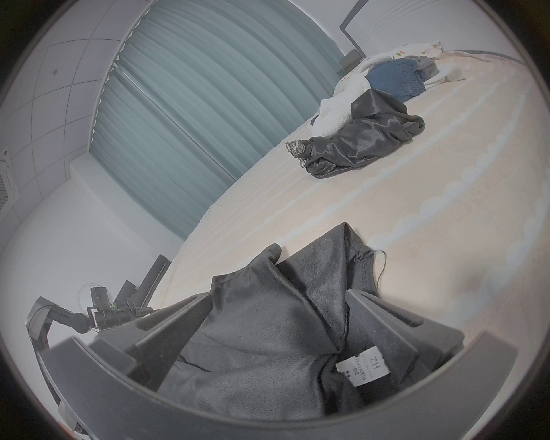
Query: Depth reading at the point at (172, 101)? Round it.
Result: 109 cm
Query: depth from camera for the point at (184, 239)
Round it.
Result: 232 cm
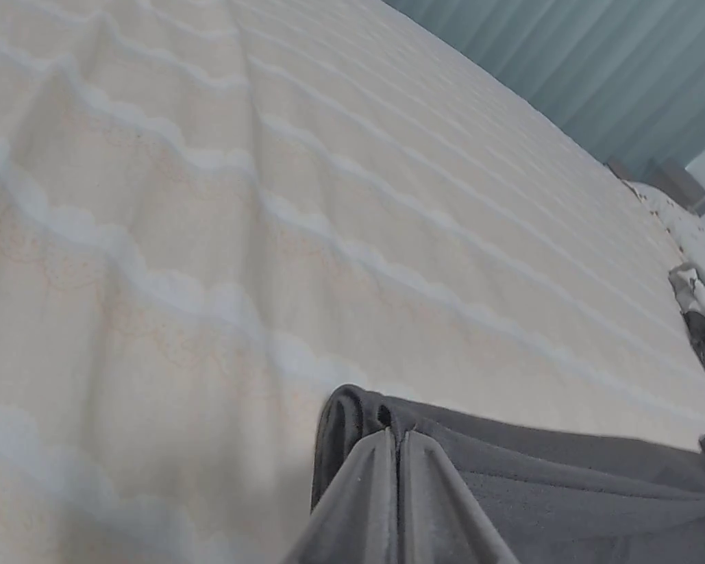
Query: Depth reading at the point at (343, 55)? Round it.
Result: 39 cm
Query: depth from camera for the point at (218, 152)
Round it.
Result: 19 cm
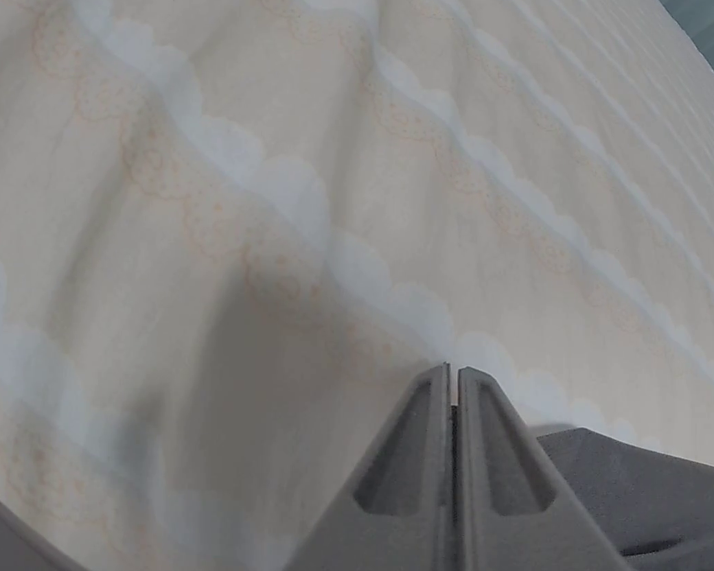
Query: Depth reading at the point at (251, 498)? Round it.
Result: 9 cm
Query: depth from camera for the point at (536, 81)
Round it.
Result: 17 cm
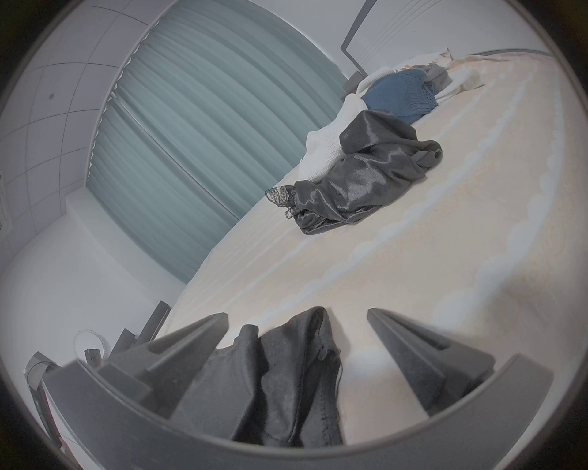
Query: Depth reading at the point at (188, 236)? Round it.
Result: 172 cm
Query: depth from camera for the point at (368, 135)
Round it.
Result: 14 cm
